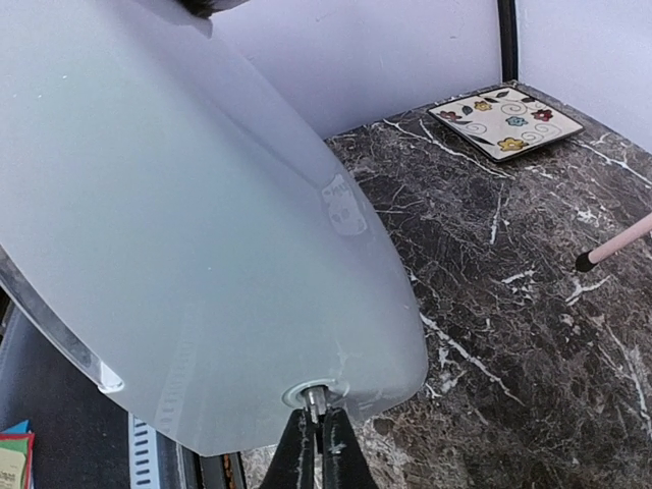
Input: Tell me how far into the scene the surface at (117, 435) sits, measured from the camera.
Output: I'd say 30.0 cm.
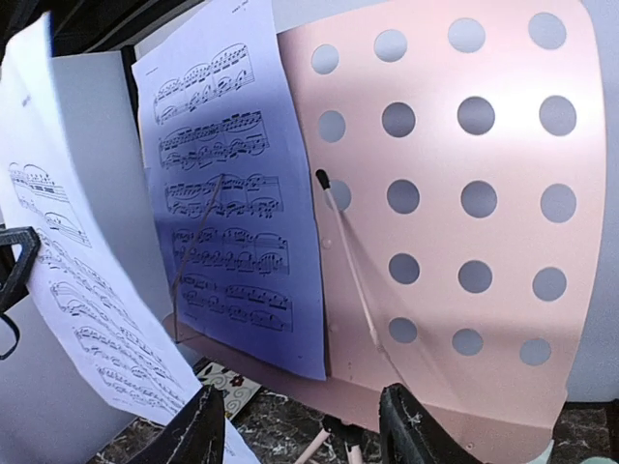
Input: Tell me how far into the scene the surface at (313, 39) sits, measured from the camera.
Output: I'd say 18.3 cm.
